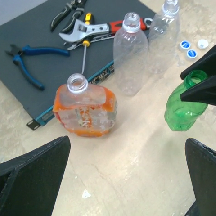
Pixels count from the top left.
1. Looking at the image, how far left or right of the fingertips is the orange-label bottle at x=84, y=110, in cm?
8.7 cm to the left
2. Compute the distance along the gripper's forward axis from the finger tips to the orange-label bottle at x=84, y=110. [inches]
6.0 in
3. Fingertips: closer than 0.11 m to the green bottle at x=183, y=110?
no
